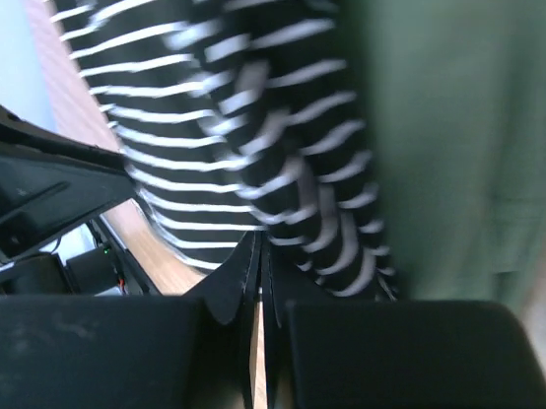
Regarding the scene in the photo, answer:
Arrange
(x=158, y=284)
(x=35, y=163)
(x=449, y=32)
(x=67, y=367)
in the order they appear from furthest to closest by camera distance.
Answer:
(x=158, y=284)
(x=35, y=163)
(x=449, y=32)
(x=67, y=367)

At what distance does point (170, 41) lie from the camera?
10.9 cm

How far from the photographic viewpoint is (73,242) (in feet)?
2.009

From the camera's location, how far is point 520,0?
86mm

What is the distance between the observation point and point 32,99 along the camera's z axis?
0.647 metres

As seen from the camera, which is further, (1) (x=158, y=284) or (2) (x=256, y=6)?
(1) (x=158, y=284)

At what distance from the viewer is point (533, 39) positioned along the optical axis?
88 millimetres

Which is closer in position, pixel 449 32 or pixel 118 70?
pixel 449 32

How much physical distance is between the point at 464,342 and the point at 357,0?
100 mm

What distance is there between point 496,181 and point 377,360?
0.093 meters

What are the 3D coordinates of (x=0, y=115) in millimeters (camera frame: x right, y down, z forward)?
(-157, -51, 216)

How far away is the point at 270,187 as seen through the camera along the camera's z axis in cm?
11.3

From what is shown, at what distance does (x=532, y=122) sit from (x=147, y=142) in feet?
0.405

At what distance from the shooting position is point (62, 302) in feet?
0.115

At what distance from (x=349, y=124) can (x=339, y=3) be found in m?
0.035

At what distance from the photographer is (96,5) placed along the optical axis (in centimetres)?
12.2

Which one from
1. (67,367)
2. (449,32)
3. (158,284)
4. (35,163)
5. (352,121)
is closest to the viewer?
(67,367)

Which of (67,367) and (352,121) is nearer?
(67,367)

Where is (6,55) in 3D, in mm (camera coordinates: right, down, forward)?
(-422, -235, 590)

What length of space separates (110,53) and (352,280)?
0.371ft

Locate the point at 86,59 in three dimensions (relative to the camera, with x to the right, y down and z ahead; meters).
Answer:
(-0.070, -0.055, 0.142)

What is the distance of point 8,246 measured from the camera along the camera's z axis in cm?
21.2

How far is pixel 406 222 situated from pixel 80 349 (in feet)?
0.369
